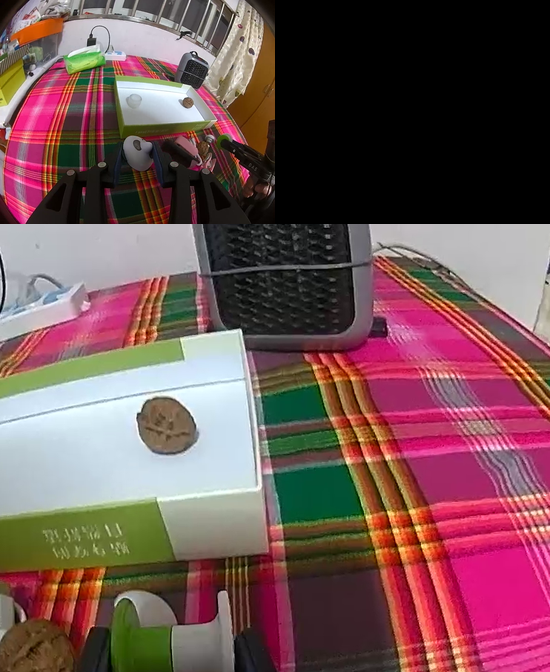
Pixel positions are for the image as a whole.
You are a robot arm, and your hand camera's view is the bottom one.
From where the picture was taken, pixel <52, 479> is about 0.229 m away.
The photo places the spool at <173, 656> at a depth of 0.100 m.
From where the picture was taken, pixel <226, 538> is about 0.170 m away.
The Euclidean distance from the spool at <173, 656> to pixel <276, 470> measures 0.131 m.
